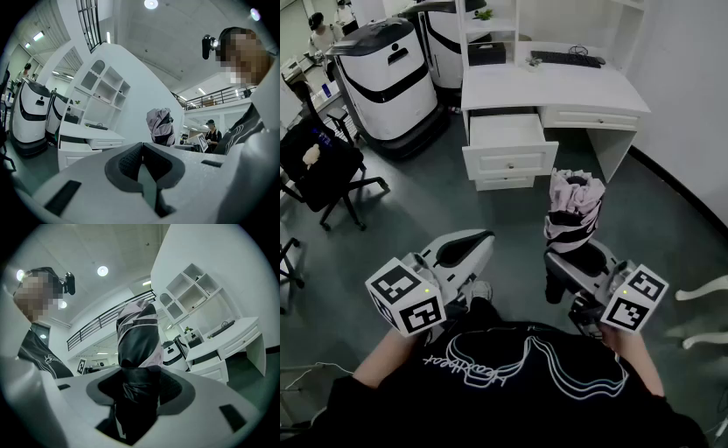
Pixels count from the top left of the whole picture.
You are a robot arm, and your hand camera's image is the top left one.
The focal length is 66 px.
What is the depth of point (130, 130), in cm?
143.1
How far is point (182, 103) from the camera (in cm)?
438.9
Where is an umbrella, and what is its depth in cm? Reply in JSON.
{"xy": [161, 127], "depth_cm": 17.6}
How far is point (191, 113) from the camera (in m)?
4.021
